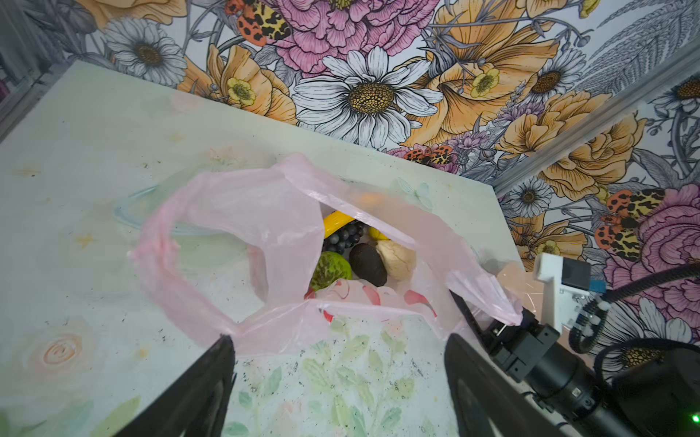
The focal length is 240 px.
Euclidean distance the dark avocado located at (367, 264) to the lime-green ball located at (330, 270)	6.8 cm.
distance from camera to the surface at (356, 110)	59.1 cm.
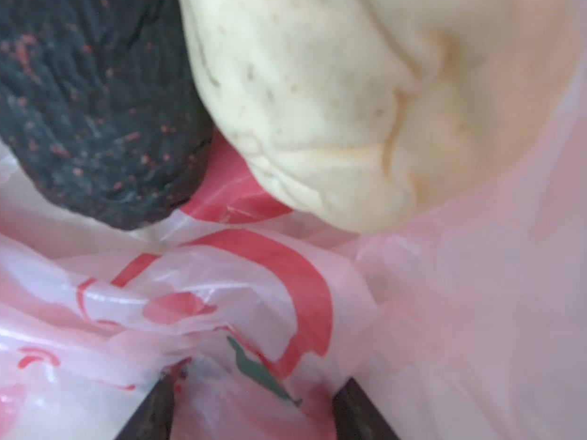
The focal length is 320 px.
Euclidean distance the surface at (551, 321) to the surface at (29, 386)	15.9 cm.
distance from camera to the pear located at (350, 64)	4.9 cm.
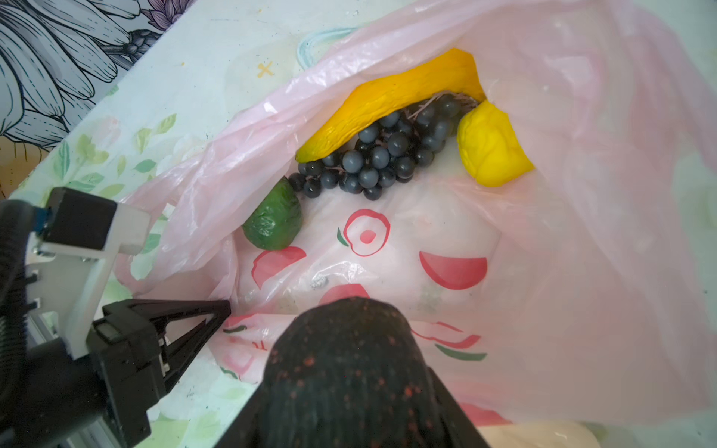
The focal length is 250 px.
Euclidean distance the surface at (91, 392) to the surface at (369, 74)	23.3 cm.
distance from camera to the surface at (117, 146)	30.9 cm.
